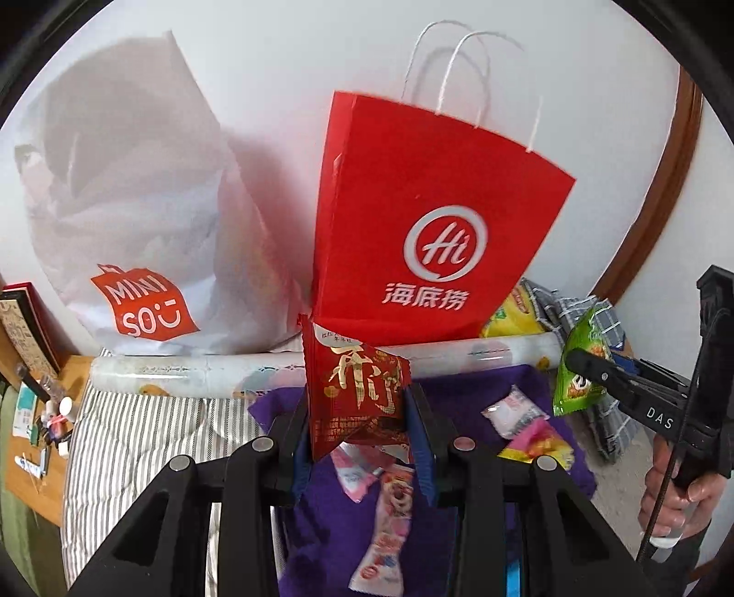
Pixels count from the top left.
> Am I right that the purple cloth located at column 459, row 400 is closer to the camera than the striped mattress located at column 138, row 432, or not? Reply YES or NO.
NO
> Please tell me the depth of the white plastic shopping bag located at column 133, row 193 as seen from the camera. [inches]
4.6
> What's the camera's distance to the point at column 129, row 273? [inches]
6.3
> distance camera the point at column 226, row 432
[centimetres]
23.5
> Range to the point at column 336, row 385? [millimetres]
96
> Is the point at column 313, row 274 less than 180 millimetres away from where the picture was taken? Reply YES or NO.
NO
